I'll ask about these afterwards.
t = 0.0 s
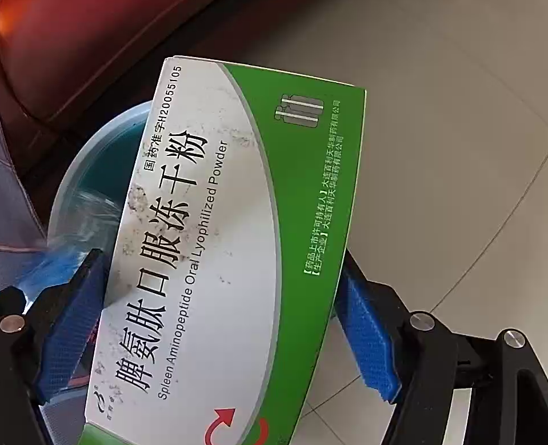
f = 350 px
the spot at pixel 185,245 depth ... 10.2 cm
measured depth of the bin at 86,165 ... 30.4 cm
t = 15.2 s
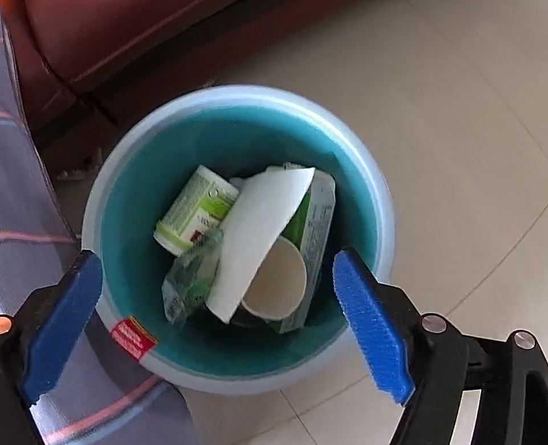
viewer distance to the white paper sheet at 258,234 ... 27.3 cm
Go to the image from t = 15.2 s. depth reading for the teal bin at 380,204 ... 24.4 cm
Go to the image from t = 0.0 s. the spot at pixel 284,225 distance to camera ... 10.1 cm
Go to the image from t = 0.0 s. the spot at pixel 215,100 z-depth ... 10.6 cm
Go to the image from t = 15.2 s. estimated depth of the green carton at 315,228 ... 32.0 cm
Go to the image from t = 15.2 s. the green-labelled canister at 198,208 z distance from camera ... 33.4 cm
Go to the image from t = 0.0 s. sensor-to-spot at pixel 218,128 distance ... 10.5 cm
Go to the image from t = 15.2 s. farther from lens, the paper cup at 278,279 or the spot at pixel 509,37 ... the spot at pixel 509,37
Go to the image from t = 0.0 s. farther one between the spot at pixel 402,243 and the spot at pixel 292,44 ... the spot at pixel 292,44
